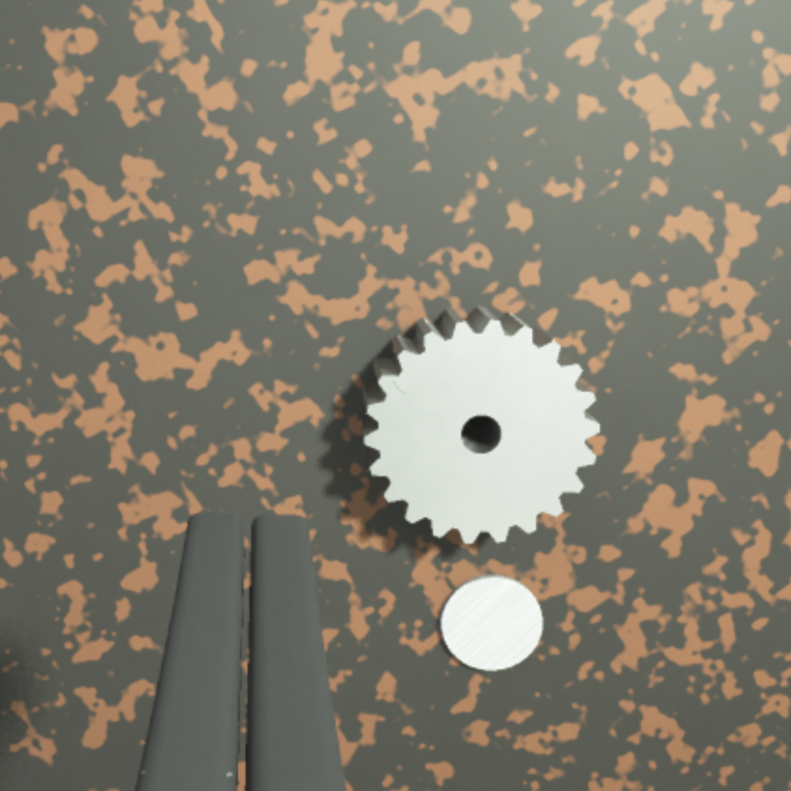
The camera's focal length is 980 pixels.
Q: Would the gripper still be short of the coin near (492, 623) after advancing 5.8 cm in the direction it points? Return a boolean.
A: true
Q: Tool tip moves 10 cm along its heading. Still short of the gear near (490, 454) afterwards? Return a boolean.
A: false
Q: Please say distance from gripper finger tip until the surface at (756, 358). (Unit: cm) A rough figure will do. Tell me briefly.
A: The gap between the jaw tips and the surface at (756, 358) is about 14 cm.
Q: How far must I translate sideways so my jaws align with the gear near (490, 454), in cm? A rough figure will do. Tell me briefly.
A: The left/right gap between the gripper fingers and the gear near (490, 454) measures 5 cm right.
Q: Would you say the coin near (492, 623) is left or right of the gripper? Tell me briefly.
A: To bring the tool in line with the coin near (492, 623), nudge it right.
